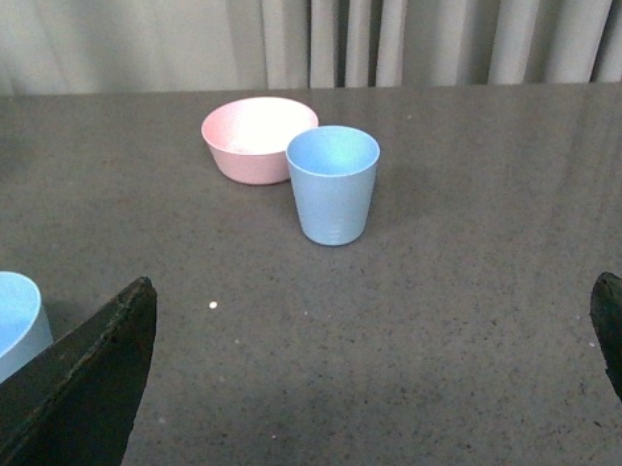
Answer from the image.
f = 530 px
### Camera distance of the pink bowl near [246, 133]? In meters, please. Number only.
0.584

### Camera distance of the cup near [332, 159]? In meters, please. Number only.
0.468

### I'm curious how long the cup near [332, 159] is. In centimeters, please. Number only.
10.3

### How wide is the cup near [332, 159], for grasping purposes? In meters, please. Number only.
0.063

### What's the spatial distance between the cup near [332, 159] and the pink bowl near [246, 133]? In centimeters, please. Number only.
15.3

